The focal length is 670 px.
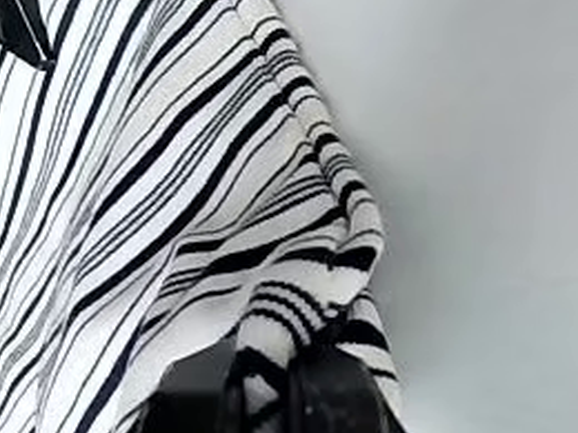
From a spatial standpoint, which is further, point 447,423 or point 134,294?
point 134,294

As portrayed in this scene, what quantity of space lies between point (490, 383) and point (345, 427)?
0.123 ft

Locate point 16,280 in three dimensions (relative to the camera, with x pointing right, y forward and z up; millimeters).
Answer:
(-98, 241, -23)

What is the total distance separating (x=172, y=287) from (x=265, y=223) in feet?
0.103

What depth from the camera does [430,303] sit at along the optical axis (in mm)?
111

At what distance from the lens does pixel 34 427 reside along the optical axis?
193mm

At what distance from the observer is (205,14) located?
0.610 feet

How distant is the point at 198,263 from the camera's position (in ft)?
0.489

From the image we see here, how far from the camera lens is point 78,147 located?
0.222 meters

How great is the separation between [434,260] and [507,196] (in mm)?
15

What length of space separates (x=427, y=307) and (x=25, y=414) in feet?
0.480

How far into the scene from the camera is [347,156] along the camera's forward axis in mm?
134

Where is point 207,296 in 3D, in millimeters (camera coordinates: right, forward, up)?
(-17, 141, -17)

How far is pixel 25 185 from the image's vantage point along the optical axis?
258 millimetres

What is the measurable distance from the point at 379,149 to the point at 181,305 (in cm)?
5.5

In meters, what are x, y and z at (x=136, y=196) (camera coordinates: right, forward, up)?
(-0.040, 0.182, 0.005)

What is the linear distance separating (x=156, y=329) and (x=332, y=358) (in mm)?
74

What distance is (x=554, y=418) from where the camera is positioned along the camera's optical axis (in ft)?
0.296

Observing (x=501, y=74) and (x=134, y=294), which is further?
(x=134, y=294)

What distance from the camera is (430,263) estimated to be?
0.114 meters
